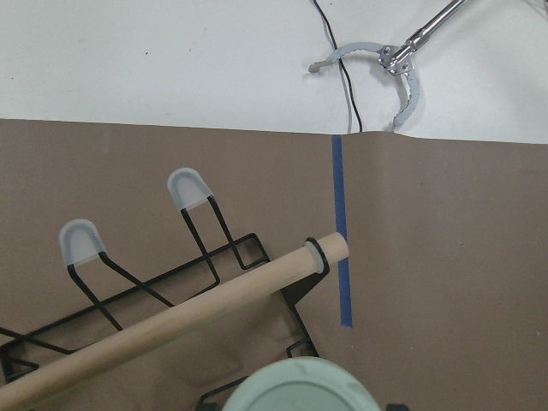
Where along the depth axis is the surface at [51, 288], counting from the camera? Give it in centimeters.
34.4 cm

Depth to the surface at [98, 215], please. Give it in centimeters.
37.2 cm

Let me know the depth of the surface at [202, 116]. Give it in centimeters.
54.1 cm

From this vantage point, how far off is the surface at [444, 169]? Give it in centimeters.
42.3 cm

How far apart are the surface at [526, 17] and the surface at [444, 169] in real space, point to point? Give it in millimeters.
433 mm

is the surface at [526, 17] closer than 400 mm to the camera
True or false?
false

